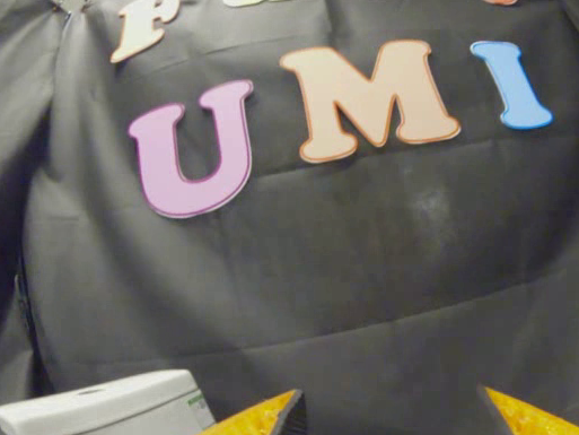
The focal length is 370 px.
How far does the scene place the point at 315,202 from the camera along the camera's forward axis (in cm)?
70.9

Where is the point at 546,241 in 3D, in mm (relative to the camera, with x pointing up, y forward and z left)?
(-49, 652, -544)

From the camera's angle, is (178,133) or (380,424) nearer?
(380,424)

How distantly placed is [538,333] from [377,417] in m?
0.400

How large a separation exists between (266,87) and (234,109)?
87mm

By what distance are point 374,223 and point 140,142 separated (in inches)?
21.79

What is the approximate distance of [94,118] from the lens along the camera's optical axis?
2.663 feet

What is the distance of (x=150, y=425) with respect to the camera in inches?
16.55

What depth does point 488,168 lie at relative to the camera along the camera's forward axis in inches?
27.05

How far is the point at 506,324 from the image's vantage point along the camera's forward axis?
2.058ft

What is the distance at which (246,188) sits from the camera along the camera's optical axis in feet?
2.390

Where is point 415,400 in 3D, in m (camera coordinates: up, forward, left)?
(-0.414, 0.613, -0.229)

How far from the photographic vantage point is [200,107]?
77.8cm

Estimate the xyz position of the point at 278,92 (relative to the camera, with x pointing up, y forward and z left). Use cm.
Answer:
(30.7, 75.9, 3.8)

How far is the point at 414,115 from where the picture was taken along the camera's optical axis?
709 millimetres

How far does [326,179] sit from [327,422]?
54.9 cm

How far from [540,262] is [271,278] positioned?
564mm

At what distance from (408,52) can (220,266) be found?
2.177 ft

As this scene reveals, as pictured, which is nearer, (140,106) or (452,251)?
(452,251)

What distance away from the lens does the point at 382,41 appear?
75.8 centimetres

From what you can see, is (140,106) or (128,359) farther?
(140,106)
